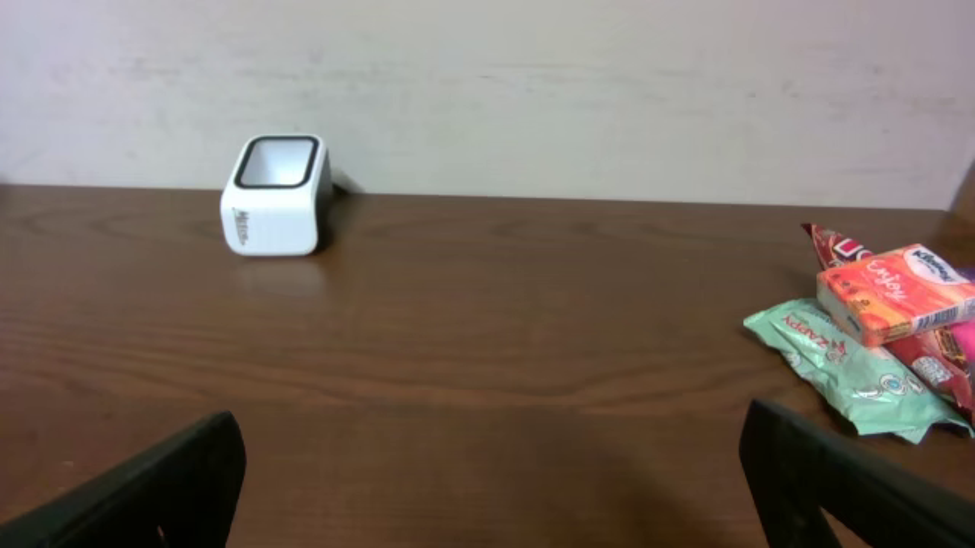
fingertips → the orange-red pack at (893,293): 0.350 m
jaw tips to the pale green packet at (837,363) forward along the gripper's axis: 0.201 m
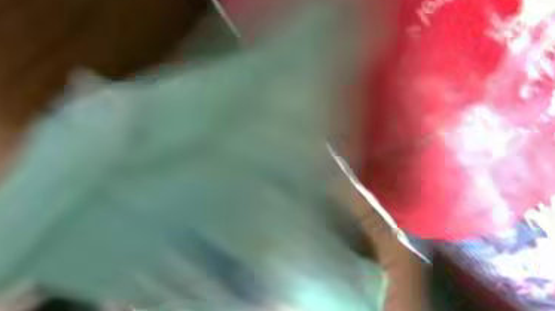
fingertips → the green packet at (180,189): 0.024 m
